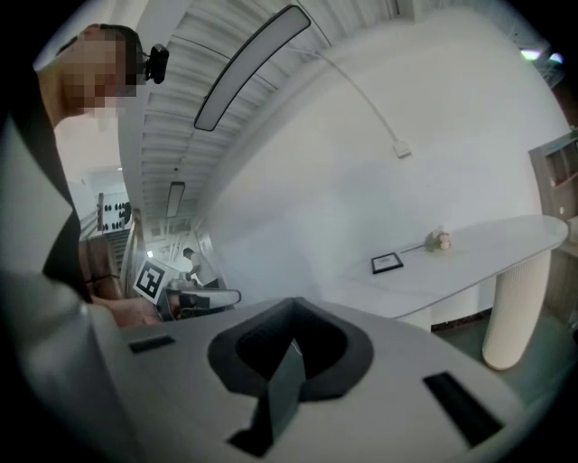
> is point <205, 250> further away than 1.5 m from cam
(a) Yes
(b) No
a
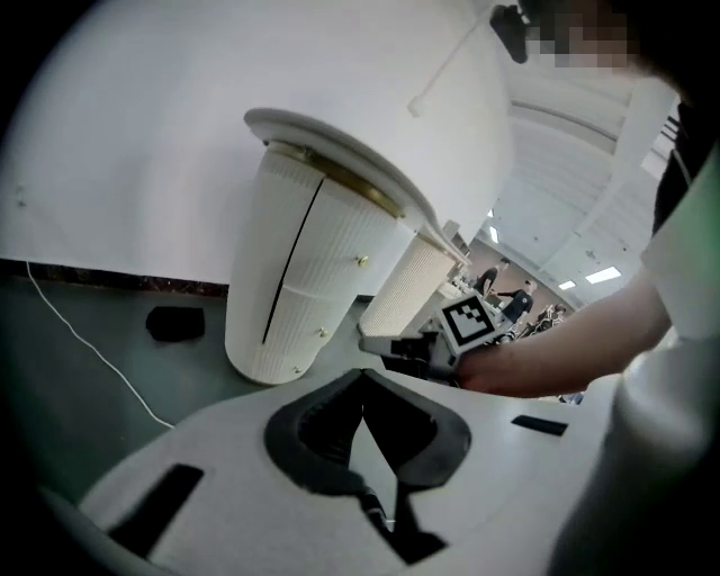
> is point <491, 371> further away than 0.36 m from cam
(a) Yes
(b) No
b
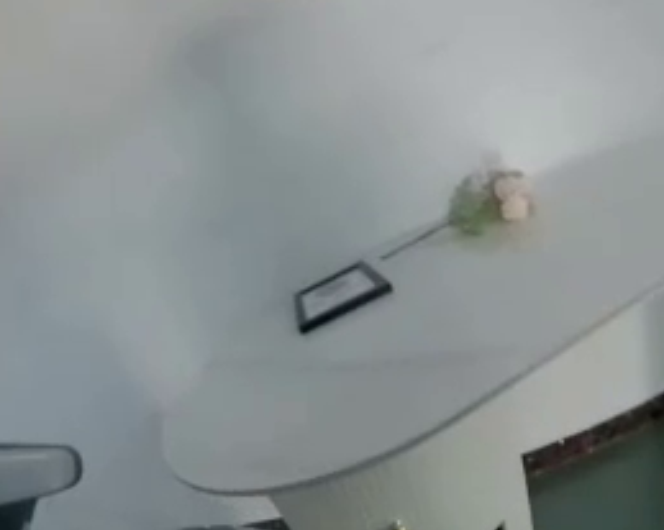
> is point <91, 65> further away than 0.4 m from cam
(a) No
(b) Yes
b
